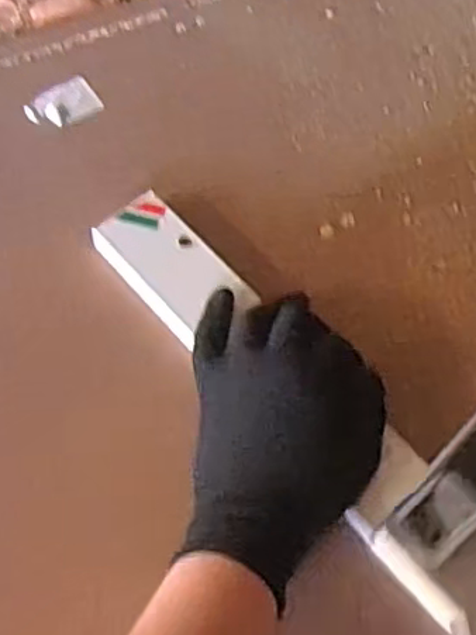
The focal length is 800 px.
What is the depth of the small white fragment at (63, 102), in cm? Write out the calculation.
Edges: (28, 120), (95, 91)
Physical size: about 5.5 cm
Size in pixels = sqrt((95 - 28)^2 + (120 - 91)^2) = 73 px
Distance from the camera = focal length * physical size / size in pixels = 800 * 5.5 / 73 = 60.3 cm
